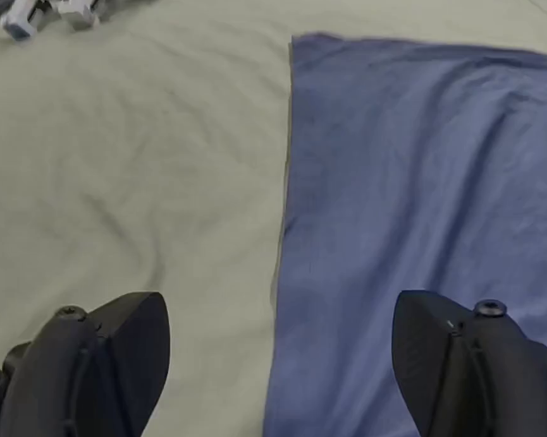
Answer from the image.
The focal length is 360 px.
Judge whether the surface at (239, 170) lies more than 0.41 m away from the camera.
no
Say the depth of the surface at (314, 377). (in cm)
20.0 cm
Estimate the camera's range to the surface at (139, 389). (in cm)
9.3 cm
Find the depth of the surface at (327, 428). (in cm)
18.1 cm
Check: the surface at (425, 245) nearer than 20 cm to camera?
no
